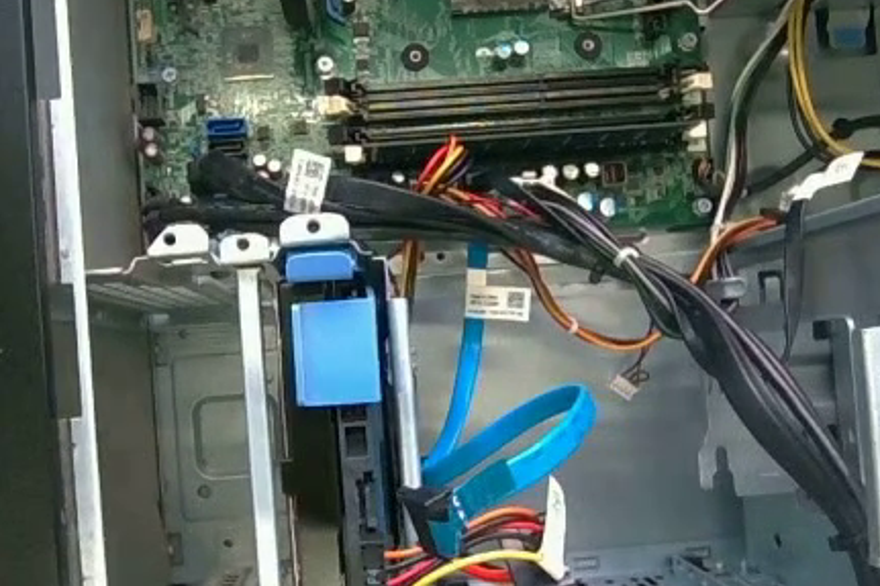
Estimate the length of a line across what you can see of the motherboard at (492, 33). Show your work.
Physical size ≈ 24.3 cm
Endpoints: (133, 33), (701, 33)
Size in pixels = 701 − 133 = 568 px
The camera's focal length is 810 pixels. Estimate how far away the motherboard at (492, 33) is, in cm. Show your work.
Depth = focal length × physical size ÷ size in pixels = 810 × 24.3 ÷ 568 = 34.7 cm
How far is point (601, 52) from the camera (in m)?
0.35
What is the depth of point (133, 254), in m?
0.32
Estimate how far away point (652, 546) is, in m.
0.36
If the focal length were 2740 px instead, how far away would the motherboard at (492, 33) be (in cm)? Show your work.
Depth = focal length × physical size ÷ size in pixels = 2740 × 24.3 ÷ 568 = 117.2 cm
